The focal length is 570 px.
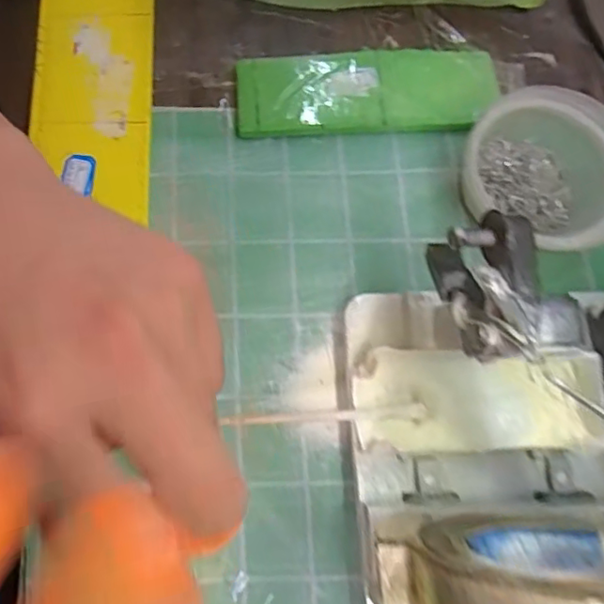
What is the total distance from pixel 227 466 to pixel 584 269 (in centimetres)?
32.6

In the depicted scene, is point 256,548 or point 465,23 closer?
point 256,548

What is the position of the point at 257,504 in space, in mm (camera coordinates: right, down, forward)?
(-30, 112, 357)

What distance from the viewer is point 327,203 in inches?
14.99

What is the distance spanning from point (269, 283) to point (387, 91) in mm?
155

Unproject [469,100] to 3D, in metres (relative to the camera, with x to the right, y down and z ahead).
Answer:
(0.111, -0.139, 0.386)

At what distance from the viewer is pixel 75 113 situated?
34.4cm

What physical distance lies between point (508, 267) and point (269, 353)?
0.529ft

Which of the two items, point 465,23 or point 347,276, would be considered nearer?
point 347,276

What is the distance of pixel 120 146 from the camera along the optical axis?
0.351m

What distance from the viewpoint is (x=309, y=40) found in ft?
1.284

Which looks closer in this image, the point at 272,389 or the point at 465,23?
the point at 272,389

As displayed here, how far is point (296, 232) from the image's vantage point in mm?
375

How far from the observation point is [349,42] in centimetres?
40.0

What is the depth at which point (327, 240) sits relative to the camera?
379 millimetres

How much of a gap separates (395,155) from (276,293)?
0.415 feet

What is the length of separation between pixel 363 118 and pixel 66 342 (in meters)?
0.301

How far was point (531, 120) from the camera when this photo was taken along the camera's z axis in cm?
38.5

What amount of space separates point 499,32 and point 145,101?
10.61 inches

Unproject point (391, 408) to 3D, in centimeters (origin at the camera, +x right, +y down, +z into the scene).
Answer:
(4.6, 5.4, 34.6)

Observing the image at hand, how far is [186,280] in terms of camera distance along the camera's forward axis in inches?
6.53
